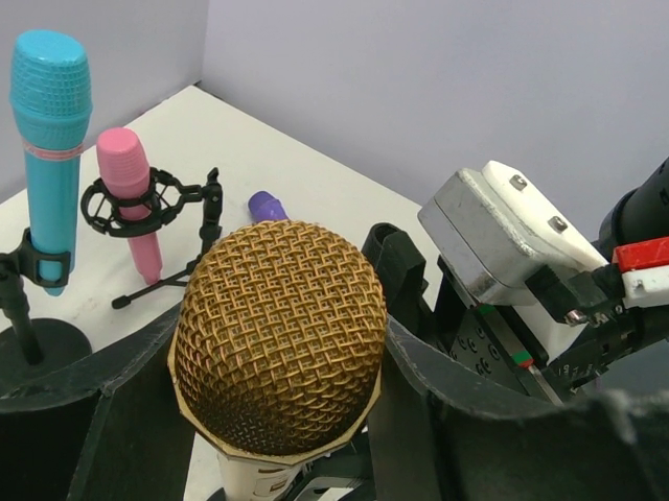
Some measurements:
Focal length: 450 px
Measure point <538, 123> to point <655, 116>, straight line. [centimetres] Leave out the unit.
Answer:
15.3
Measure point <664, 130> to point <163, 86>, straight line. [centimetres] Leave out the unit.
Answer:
83.5
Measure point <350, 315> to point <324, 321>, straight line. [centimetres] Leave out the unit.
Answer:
0.6
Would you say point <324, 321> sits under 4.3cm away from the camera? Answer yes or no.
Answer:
No.
